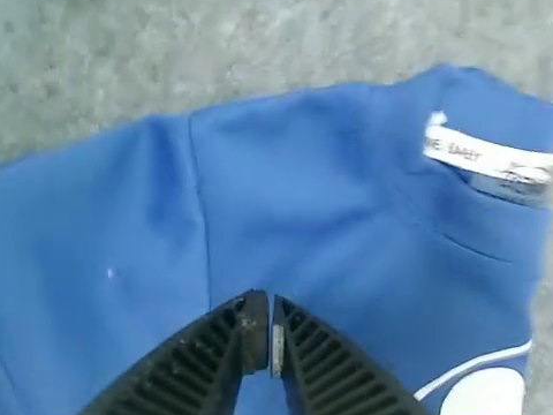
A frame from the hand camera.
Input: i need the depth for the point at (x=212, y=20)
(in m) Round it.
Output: 0.17 m
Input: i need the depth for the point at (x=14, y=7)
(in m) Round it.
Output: 0.16 m
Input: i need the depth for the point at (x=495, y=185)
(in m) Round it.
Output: 0.17 m
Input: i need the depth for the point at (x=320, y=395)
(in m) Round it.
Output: 0.09 m
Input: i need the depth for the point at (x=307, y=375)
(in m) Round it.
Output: 0.10 m
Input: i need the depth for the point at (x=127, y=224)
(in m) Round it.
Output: 0.16 m
